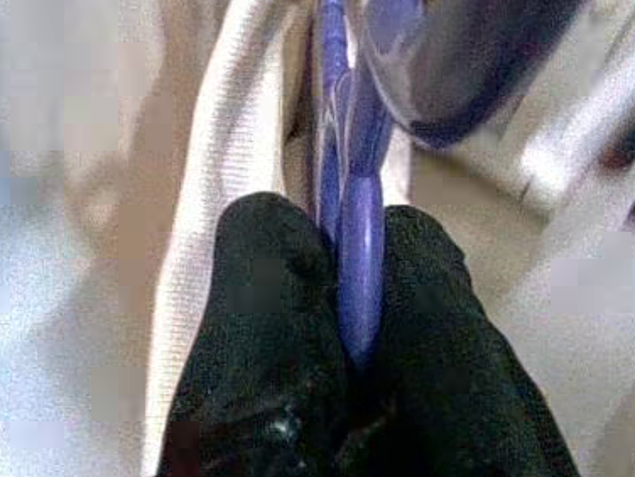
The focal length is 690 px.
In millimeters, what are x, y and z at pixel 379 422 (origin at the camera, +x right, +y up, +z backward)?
(6, -17, -66)

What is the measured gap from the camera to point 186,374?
64 millimetres

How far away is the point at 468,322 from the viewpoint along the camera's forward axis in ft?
0.225

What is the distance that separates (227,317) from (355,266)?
1.5 centimetres

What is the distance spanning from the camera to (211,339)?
0.065 metres

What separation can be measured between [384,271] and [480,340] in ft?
0.041

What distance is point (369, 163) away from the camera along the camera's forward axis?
76 millimetres

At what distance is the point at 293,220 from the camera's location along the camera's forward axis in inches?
3.16

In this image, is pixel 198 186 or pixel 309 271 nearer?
pixel 309 271

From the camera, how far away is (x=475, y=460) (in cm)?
5.9

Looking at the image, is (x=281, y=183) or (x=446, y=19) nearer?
(x=446, y=19)

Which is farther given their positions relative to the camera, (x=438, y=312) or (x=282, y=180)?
(x=282, y=180)

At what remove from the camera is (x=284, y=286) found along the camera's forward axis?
0.070m

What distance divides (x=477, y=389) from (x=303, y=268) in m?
0.021

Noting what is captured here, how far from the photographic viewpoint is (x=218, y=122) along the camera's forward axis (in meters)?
0.127

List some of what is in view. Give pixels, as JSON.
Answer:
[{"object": "purple hanger", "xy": [343, 134]}, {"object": "white garment", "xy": [80, 110]}]

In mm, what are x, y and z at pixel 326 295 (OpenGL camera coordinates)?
(1, -6, -72)
